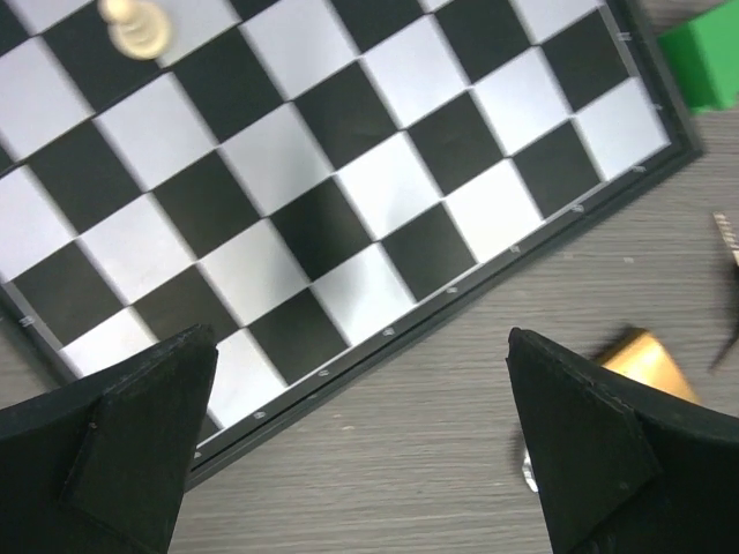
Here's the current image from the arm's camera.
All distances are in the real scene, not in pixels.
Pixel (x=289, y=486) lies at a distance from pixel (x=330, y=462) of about 1in.
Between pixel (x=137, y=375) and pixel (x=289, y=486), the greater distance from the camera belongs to pixel (x=289, y=486).
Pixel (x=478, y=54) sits 9in from the camera.
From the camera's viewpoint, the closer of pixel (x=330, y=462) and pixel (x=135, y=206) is pixel (x=135, y=206).
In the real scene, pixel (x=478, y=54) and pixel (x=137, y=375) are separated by 8in, point to point.
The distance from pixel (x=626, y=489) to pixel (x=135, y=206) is 8in.
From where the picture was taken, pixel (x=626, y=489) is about 3in away.
